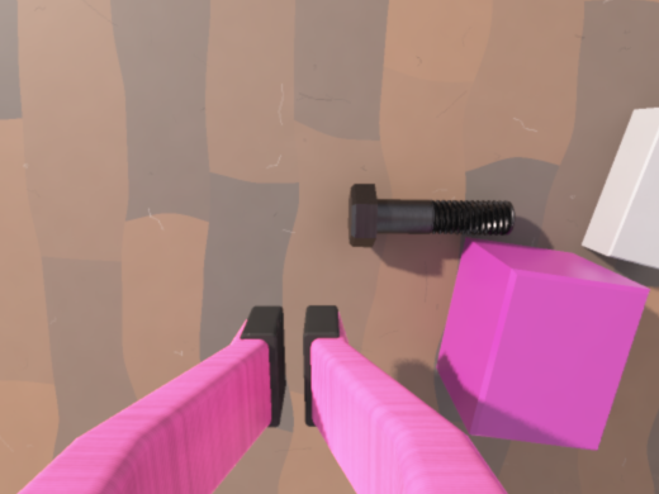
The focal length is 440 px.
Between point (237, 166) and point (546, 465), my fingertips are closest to point (237, 166).
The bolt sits 6 centimeters from the gripper's fingertips.
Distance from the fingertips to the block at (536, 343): 7 centimeters.
